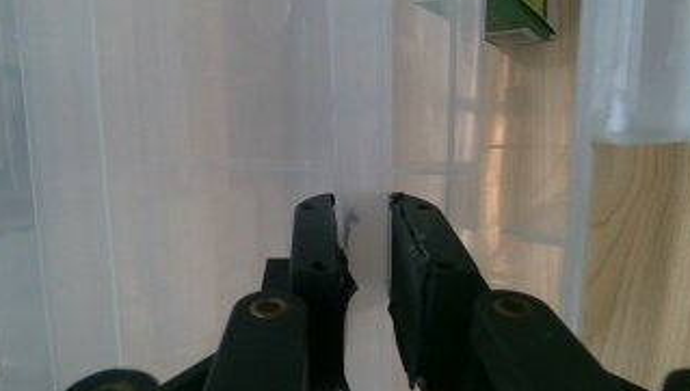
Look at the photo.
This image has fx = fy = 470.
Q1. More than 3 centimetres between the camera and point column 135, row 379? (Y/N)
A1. Y

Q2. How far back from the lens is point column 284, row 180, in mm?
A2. 193

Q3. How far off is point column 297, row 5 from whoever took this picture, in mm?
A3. 183

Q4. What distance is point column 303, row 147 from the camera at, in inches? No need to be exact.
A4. 7

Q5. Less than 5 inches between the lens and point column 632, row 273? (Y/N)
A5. N

